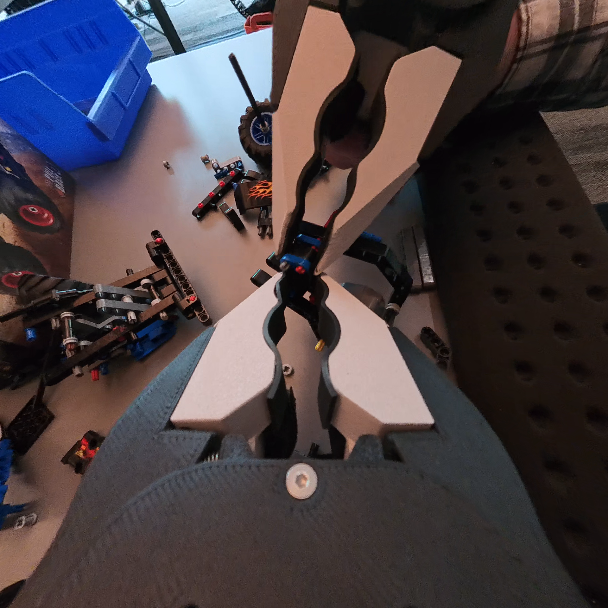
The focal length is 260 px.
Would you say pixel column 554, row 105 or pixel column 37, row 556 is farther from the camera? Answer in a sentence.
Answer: Between pixel column 554, row 105 and pixel column 37, row 556, the more distant from the lens is pixel column 554, row 105.
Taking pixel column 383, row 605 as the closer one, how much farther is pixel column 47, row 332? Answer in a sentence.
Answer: The difference in camera distance, pixel column 47, row 332 minus pixel column 383, row 605, is 17.9 cm.
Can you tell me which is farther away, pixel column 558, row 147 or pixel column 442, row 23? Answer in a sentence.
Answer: Depth comparison of pixel column 558, row 147 and pixel column 442, row 23: the farther is pixel column 558, row 147.
